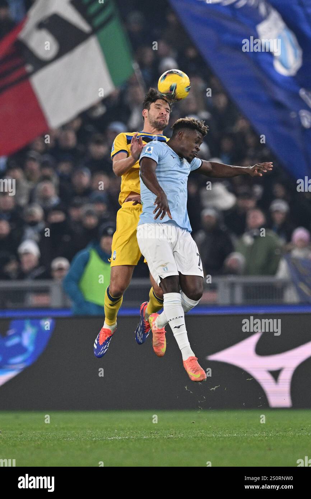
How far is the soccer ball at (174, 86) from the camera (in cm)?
682.0
